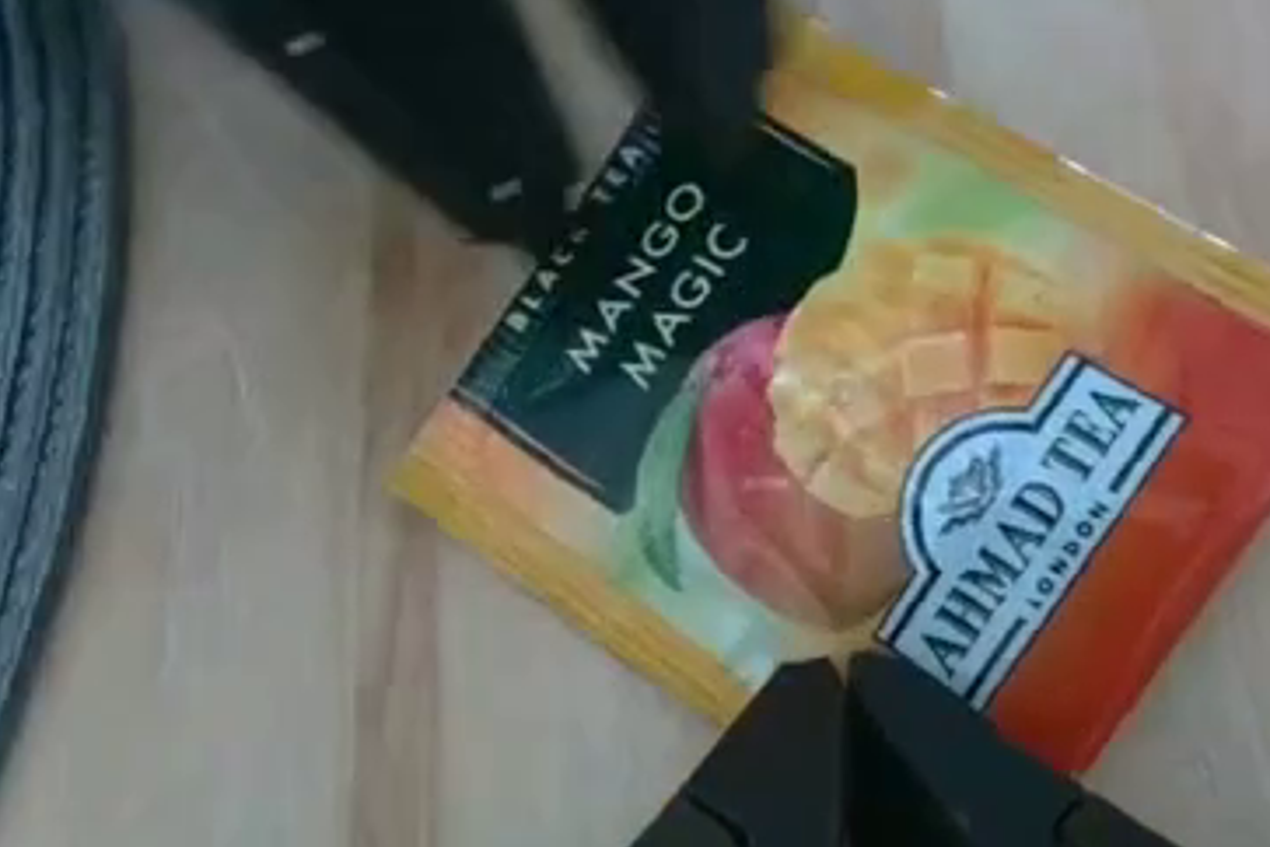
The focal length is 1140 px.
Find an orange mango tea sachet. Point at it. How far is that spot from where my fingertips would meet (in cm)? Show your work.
Where the fingertips would meet: at (832, 685), depth: about 11.0 cm
Orange mango tea sachet: at (893, 404), depth: about 9.9 cm
Ahead = object depth - fingertip depth = 9.9 - 11.0 = -1.1 cm
Right of the fingertips: about 0.4 cm
Down from the fingertips: about -2.6 cm
Total distance = sqrt(ahead^2 + right^2 + down^2) = sqrt((-1.1)^2 + 0.4^2 + (-2.6)^2) = 2.9 cm
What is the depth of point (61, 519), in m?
0.114
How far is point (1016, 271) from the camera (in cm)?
10.4
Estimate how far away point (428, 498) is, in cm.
11.0
